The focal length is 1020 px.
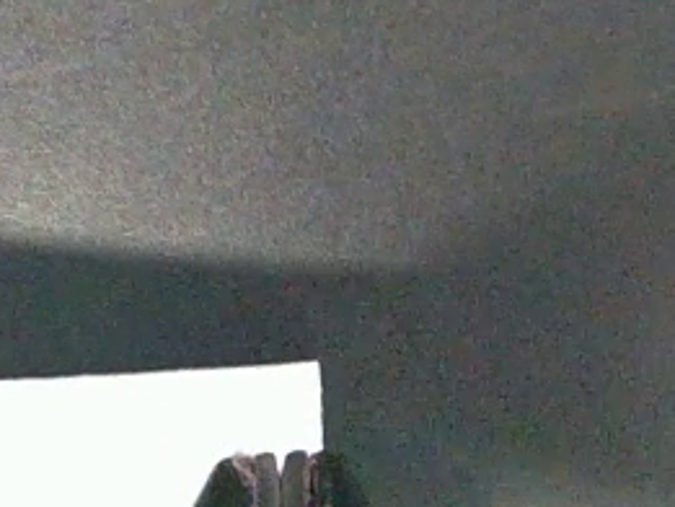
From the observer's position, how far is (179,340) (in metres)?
0.122

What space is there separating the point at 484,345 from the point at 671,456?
0.079 feet

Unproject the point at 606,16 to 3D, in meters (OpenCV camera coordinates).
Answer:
(0.029, -0.026, 0.112)

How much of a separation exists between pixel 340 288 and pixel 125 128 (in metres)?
0.032

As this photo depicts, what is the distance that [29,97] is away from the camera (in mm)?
118

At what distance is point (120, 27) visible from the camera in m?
0.116

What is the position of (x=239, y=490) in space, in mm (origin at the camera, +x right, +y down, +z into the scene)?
(-8, 19, 84)

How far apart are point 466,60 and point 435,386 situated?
0.038 meters

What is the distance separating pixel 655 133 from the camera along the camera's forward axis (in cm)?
11.4

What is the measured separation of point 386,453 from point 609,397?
0.026 meters

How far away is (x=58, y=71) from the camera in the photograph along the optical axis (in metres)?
0.117

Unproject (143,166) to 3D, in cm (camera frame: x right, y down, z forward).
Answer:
(-2.3, -1.0, 11.9)

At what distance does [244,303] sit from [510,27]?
0.044 metres

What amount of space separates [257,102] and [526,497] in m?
0.055

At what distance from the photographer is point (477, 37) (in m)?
0.113

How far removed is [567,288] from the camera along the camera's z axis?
0.385ft

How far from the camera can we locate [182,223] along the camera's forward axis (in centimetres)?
11.9

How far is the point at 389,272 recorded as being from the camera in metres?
0.119
